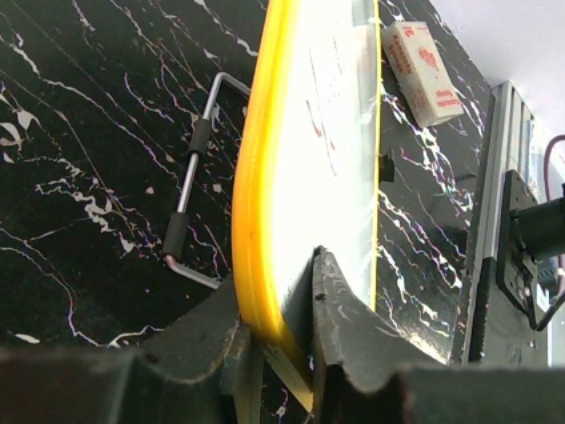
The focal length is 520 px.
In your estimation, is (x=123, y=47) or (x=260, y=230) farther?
(x=123, y=47)

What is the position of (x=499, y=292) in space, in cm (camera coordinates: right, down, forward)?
(22.1, 8.2, 52.8)

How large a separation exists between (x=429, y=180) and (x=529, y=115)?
0.41 m

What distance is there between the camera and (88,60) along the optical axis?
0.958 feet

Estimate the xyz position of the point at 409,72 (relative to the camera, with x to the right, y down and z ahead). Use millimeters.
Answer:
(134, -146, 539)

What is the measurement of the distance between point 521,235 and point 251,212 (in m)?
0.58

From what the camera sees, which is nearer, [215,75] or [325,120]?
[325,120]

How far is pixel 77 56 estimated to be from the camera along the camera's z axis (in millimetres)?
288

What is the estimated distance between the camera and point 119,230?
10.71 inches

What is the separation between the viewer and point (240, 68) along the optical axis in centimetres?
38.0

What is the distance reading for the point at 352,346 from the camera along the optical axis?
0.09 metres

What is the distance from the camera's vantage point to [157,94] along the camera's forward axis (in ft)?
1.04

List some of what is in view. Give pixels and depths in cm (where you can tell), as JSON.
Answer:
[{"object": "small white block", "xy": [424, 71], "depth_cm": 54.5}, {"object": "bent wire stand", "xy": [176, 234]}]

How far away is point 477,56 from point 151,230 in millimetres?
692

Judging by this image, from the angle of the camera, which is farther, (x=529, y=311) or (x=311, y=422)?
(x=529, y=311)

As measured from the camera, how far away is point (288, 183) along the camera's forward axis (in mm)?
109

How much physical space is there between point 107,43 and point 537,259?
0.52m

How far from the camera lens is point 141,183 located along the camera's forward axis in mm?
291
